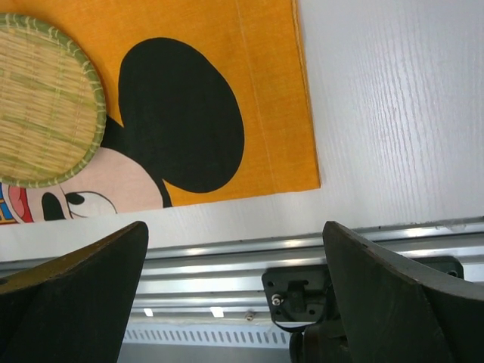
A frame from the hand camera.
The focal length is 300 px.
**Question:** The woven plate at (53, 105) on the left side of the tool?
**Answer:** Yes

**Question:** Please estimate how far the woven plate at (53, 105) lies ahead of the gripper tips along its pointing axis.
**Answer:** About 20.8 cm

